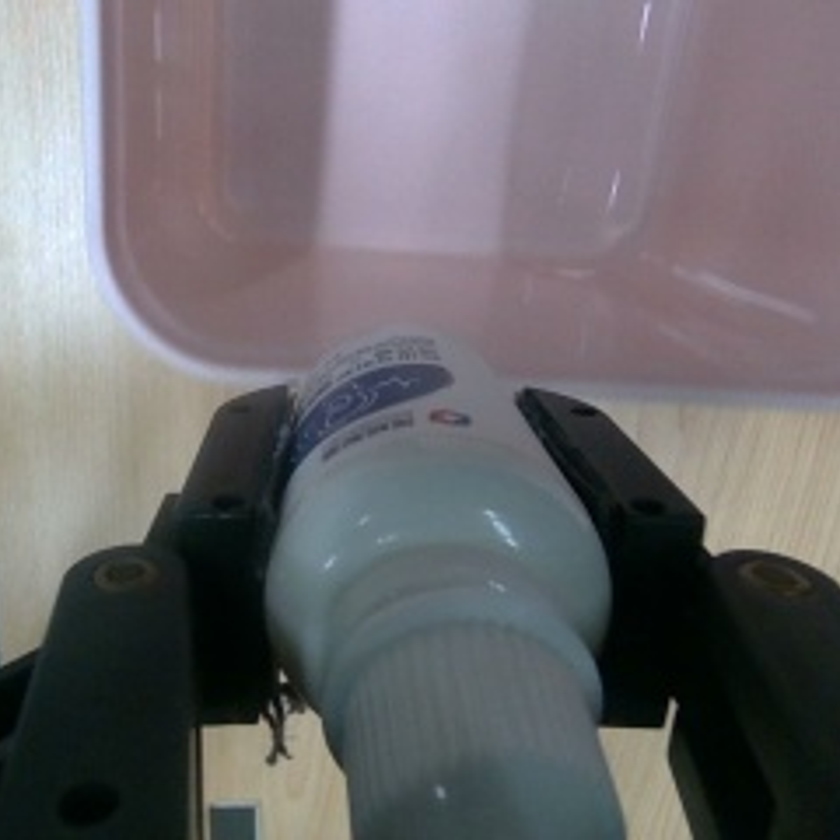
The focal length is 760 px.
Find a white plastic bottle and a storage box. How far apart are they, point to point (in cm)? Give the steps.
White plastic bottle: pixel (439, 593), depth ≈ 6.2 cm
Storage box: pixel (691, 197), depth ≈ 23.6 cm
Gap across the image ≈ 13.3 cm
Depth gap = 23.6 - 6.2 = 17.4 cm
Distance = sqrt(gap across the image^2 + depth gap^2) = sqrt(13.3^2 + 17.4^2) = 21.9 cm
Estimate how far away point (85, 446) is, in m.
0.273
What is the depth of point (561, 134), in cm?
23.9
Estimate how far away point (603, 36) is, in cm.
22.9
